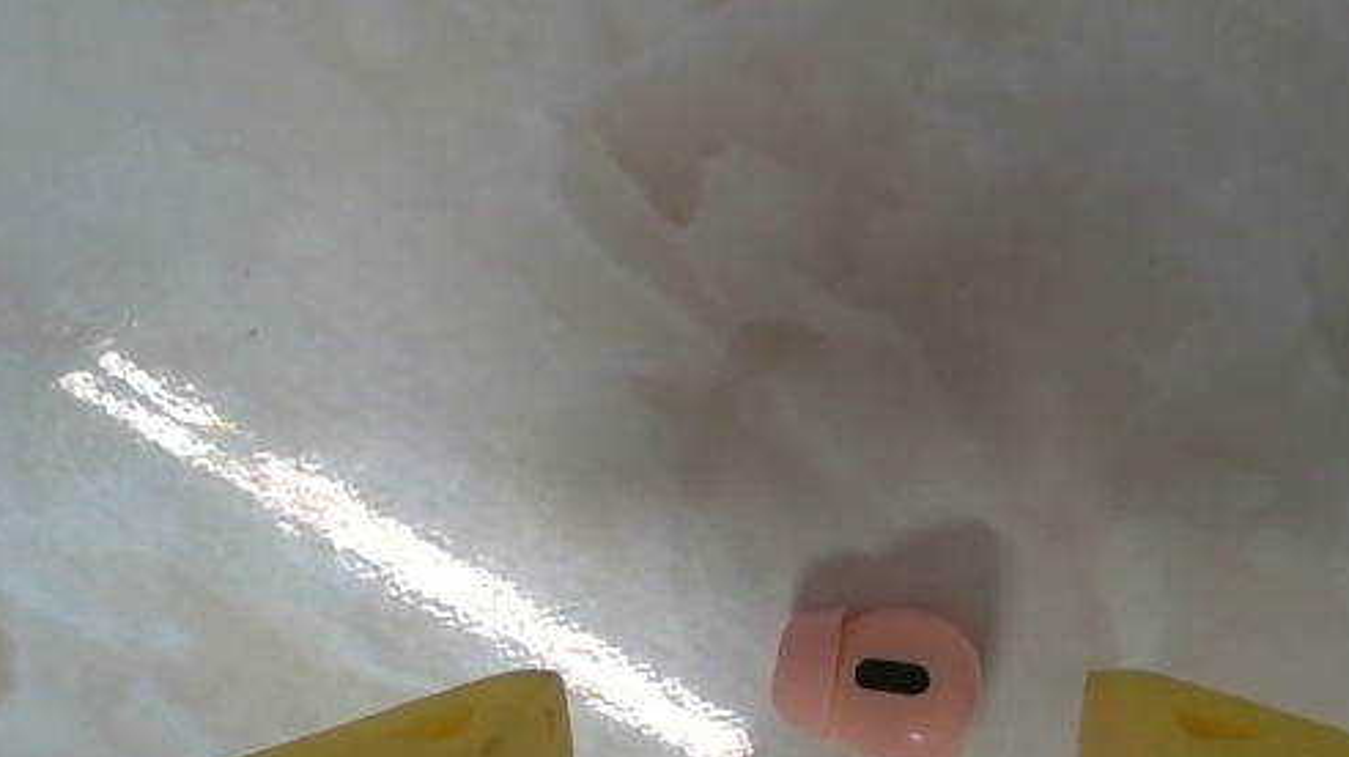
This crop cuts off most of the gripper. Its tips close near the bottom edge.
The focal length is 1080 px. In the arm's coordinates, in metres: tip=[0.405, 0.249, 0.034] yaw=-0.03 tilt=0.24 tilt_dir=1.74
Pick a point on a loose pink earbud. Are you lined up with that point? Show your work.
Loose pink earbud: at (881, 684)
Spot straight below the gripper: (833, 637)
Error right in the image ≈ 0.005 m
Error up in the image ≈ -0.003 m
Image right, in the arm's axes = (cos(yaw), sin(yaw)) = (cos(-0.03), sin(-0.03)) = (1.000, -0.030)
Image up, in the arm's axes = (-sin(yaw), cos(yaw)) = (0.030, 1.000)
Move = error right × image right + error up × image up = 0.005 × (1.000, -0.030) + (-0.003) × (0.030, 1.000) = (0.005, -0.003) m
Goal = tip + move = (0.405, 0.249) + (0.005, -0.003) = (0.410, 0.246) m
Length of the move = √(0.005² + (-0.003)²) = 0.006 m
Lined up (within 0.02 m)? 0.006 < 0.02, so yes
